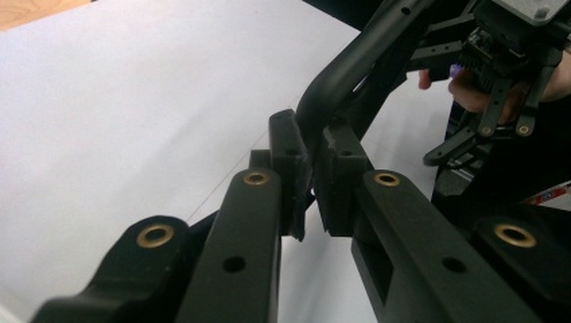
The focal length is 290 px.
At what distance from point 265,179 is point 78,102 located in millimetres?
300

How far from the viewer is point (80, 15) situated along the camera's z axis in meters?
0.367

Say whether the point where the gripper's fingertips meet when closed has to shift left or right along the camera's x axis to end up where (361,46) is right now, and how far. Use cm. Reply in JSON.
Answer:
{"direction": "right", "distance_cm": 2.2}

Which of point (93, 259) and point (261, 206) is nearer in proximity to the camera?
point (261, 206)

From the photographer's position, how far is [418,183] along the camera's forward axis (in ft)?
1.139

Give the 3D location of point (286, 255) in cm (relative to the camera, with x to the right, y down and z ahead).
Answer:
(0.0, 8.2, 25.5)

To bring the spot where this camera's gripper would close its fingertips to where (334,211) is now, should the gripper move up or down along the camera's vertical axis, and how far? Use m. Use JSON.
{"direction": "down", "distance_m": 0.020}

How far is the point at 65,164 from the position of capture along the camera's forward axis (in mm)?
251

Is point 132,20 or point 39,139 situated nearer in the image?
point 39,139

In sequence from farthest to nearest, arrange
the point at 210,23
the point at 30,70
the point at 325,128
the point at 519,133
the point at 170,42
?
the point at 210,23
the point at 170,42
the point at 30,70
the point at 519,133
the point at 325,128

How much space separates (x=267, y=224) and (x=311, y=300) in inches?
7.99

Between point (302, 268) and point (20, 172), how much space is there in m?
0.247

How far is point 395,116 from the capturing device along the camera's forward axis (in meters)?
0.412

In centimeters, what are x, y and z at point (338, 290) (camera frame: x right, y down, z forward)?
(4.5, 11.0, 25.0)

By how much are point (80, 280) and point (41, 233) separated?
0.049 metres

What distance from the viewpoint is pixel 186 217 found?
25.2 cm

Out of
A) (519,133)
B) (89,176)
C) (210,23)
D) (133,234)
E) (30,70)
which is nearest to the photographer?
(133,234)

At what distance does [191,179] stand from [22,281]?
13.5cm

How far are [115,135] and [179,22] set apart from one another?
0.217m

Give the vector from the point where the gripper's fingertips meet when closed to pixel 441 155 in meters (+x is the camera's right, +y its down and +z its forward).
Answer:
(0.118, 0.000, 0.121)

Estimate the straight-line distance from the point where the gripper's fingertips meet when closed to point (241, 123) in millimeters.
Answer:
233

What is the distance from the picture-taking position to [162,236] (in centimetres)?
6.5

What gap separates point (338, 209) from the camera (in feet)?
0.300

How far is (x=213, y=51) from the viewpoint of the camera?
392 mm

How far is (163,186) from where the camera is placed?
0.263 metres

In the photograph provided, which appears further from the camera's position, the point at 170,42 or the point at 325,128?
the point at 170,42

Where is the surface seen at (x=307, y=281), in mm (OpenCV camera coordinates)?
(19, 102, 247)
